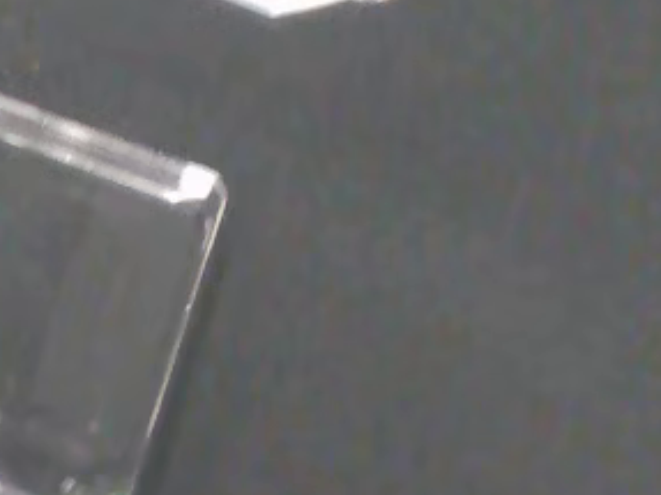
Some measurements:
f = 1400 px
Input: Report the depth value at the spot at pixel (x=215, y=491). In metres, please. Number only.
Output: 0.319
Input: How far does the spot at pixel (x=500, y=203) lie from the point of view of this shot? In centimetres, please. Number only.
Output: 37.9
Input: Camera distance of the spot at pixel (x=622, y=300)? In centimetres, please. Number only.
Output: 37.7
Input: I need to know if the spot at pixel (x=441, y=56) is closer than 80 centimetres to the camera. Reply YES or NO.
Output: YES
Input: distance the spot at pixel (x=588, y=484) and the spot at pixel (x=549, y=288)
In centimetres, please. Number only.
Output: 5.3
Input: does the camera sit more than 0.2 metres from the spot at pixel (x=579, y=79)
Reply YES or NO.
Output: YES
